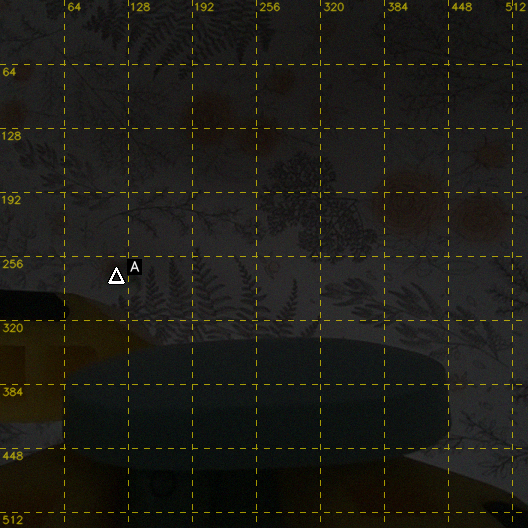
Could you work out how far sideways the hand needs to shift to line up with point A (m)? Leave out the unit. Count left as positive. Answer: 0.058
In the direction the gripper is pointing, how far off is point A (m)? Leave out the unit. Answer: 0.267
